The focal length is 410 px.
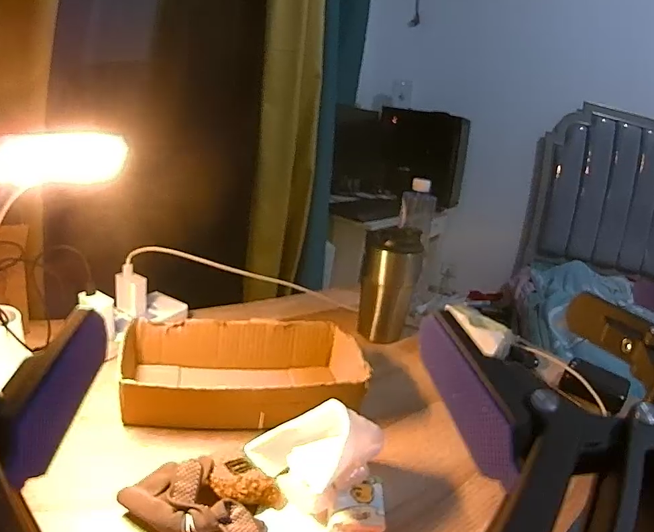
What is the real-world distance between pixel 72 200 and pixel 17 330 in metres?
0.468

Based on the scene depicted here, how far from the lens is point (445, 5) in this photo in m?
1.921

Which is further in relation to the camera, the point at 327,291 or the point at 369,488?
the point at 327,291

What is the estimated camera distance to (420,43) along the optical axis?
2.031 meters

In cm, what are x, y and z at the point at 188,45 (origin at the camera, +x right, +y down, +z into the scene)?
(-37.3, -60.8, 97.4)

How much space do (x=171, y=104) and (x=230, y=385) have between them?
789 millimetres

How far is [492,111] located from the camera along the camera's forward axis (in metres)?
1.994

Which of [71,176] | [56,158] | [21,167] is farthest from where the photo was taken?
[71,176]

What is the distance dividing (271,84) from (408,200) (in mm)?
542

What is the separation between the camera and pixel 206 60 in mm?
1019

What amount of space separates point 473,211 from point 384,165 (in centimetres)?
58.8

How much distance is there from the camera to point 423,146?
1920mm

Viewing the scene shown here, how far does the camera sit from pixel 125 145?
0.338 m

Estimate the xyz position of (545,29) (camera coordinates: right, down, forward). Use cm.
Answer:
(126.8, -120.4, 175.3)

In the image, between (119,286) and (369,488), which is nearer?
(369,488)

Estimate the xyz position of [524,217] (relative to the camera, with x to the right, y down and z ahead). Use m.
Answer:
(1.107, -0.229, 2.084)

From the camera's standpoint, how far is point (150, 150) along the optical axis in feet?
2.990

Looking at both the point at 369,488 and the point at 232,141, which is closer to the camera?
the point at 369,488

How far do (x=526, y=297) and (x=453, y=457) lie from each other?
58.19 inches

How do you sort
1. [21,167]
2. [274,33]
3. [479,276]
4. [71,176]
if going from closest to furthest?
1. [21,167]
2. [71,176]
3. [274,33]
4. [479,276]

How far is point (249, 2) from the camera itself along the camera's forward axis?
3.410 ft

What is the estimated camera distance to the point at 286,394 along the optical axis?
0.398 meters

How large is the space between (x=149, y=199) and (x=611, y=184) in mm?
2196
